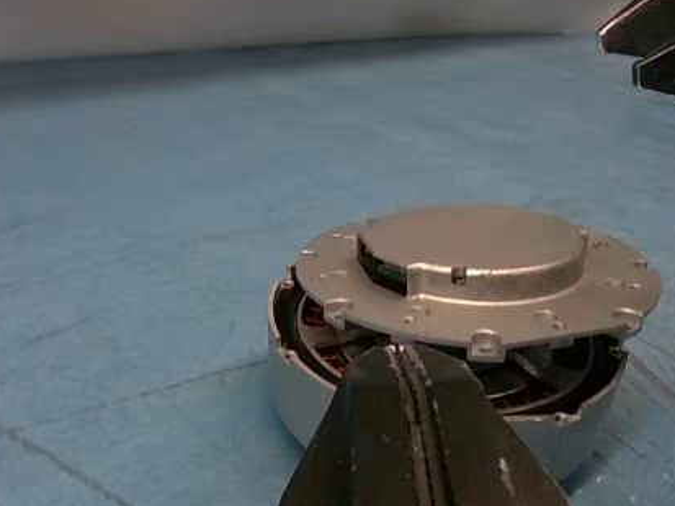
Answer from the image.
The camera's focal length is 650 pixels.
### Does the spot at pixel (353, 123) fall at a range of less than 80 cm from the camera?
Yes.

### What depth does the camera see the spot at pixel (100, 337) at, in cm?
20.6 cm.

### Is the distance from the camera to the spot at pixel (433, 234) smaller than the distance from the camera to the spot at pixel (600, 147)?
Yes.

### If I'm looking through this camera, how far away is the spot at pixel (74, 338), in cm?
20.4 cm.

